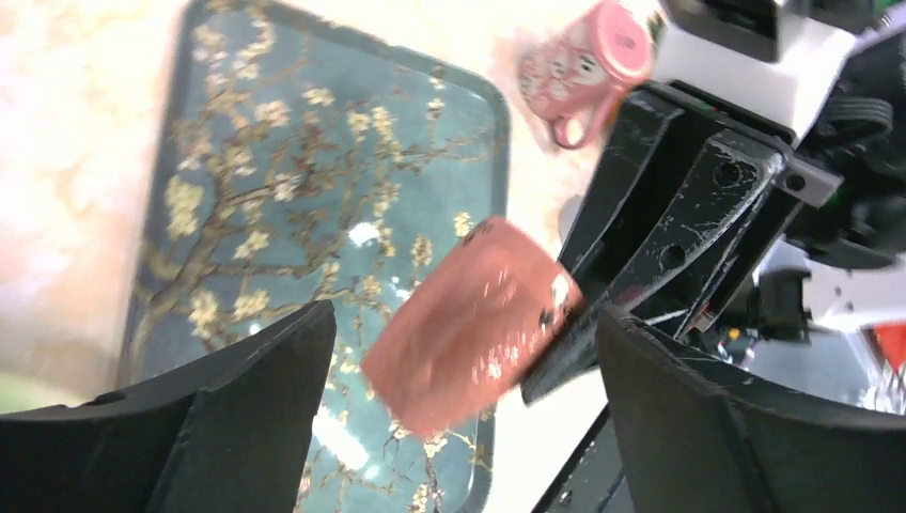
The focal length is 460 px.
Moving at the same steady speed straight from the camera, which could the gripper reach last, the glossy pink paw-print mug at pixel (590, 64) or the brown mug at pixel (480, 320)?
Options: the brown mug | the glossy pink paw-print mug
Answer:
the glossy pink paw-print mug
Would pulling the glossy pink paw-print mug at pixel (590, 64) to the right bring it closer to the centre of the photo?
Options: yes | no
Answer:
no
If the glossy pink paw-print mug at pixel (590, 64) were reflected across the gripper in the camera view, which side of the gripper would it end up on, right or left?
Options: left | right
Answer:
left
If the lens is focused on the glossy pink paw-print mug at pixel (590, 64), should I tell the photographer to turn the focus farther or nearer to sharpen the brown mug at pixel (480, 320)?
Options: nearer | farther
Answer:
nearer
